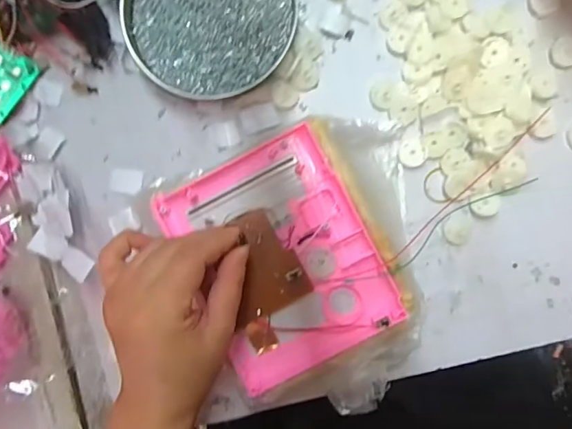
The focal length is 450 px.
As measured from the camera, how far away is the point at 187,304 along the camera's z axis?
258 mm

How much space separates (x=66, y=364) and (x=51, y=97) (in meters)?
0.225

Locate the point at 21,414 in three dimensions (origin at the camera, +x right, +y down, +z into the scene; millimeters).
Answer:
(-205, 155, 348)

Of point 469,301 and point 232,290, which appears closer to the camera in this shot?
point 232,290

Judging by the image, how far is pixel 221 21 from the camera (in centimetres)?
36.2

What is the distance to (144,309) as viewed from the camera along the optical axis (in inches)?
9.88

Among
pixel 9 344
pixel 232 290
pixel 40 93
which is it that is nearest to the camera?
pixel 232 290

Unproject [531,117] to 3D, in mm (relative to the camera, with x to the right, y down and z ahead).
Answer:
(194, -76, 352)

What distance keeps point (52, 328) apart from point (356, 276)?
0.257m

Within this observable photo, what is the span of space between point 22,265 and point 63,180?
0.259 feet

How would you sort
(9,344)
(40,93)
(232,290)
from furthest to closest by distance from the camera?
(40,93) → (9,344) → (232,290)

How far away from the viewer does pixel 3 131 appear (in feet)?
1.176

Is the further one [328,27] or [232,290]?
[328,27]

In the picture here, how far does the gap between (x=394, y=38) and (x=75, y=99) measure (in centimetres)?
26.9

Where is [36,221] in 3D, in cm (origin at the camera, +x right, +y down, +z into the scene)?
(-20.2, 0.6, 36.3)

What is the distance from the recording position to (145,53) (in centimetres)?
36.2

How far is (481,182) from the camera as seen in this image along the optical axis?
36.0cm

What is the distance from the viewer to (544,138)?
1.182 ft

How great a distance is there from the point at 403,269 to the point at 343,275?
0.147 ft

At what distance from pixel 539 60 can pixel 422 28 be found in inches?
3.77

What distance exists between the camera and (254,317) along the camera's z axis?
34.1 centimetres

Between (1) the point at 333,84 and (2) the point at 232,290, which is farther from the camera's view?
(1) the point at 333,84

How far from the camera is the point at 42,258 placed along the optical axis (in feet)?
1.209
